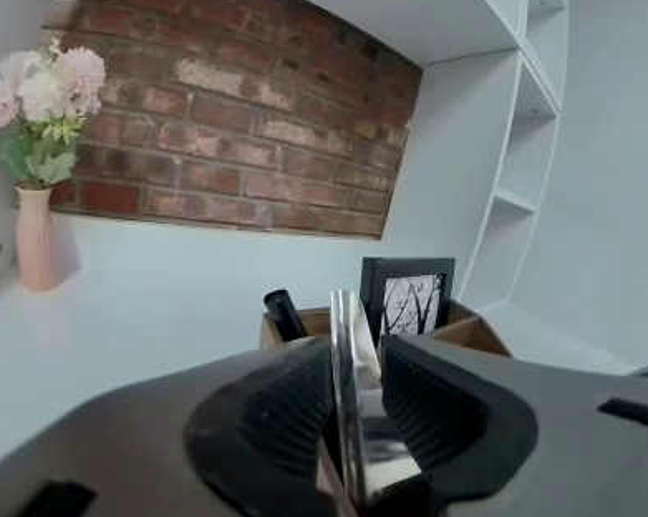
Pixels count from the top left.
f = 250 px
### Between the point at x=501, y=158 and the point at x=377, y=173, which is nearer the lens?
point at x=501, y=158

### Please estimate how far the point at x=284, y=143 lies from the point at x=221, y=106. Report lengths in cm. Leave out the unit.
13.9

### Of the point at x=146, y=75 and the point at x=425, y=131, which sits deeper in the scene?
point at x=425, y=131

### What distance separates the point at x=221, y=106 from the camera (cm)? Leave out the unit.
38.9

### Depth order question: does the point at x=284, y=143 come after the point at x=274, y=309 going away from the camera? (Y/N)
Y

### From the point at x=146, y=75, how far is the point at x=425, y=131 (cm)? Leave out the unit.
53.6

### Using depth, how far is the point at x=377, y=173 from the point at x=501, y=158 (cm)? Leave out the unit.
31.8

